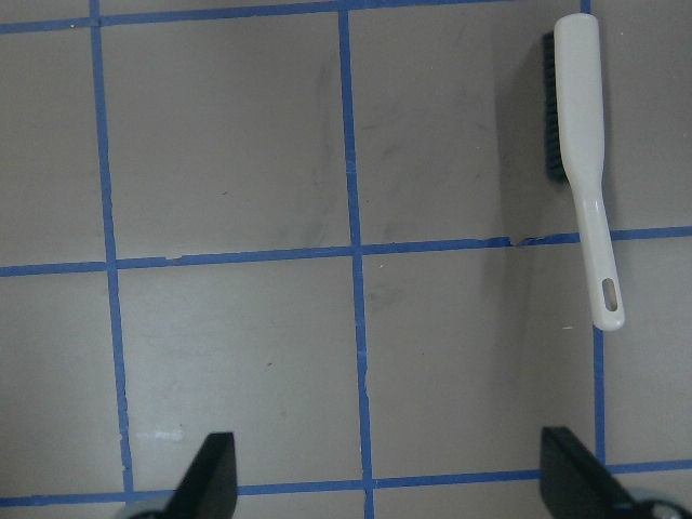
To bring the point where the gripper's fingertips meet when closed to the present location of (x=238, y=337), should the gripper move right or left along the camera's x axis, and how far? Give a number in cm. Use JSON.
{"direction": "left", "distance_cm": 12.6}

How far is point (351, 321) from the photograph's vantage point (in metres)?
0.502

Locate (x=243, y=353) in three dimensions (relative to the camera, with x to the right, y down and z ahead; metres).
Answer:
(-0.110, 0.098, 0.504)

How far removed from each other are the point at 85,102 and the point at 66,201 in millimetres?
100

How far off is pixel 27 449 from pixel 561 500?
0.559m

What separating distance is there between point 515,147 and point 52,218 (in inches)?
18.27

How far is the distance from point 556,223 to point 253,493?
0.411 m

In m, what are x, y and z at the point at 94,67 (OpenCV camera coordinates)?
(-0.252, -0.185, 0.487)

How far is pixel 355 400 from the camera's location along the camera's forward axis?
0.506 m

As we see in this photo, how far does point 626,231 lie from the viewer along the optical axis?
49.7cm

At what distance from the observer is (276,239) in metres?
0.498

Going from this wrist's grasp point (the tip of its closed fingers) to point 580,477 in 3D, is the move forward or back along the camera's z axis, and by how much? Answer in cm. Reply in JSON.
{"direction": "back", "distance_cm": 3.9}

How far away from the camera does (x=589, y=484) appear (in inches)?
4.57

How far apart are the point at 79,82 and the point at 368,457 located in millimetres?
471

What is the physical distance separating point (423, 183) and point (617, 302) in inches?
7.99

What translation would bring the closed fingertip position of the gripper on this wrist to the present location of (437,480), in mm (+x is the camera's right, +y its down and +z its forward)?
(76, 170, 351)

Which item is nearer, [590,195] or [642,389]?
[590,195]

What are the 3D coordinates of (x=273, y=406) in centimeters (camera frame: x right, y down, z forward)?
(-8.1, 15.2, 50.7)

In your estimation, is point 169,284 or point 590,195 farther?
point 169,284

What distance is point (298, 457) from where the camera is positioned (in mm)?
509

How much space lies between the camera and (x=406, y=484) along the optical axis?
511 mm

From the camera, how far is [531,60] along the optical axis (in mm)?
488

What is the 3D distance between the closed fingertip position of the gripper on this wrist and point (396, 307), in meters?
0.343

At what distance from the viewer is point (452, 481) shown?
0.511 m

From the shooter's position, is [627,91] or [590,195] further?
[627,91]
